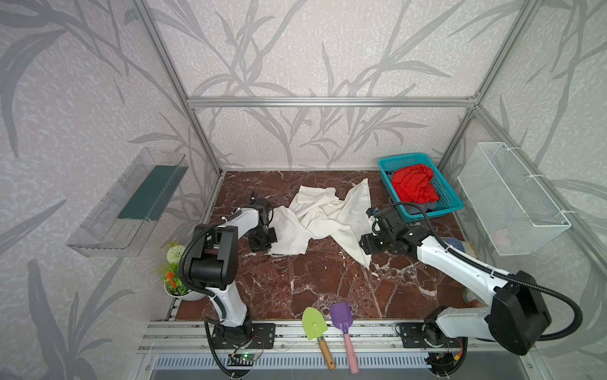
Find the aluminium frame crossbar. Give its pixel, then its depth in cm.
(453, 102), 97.4 cm
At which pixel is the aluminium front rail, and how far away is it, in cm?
(155, 336), 76.3 cm
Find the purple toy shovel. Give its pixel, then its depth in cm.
(341, 313), 79.0 cm
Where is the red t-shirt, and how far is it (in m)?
(412, 185), 1.031 m
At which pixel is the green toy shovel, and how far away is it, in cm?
(314, 327), 76.3 cm
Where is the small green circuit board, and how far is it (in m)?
(242, 359), 0.721 m
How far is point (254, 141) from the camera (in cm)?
114.7
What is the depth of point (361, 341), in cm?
74.5
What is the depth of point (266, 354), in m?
0.721
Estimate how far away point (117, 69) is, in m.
0.662
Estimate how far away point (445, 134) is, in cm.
112.8
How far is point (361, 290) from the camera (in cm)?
84.9
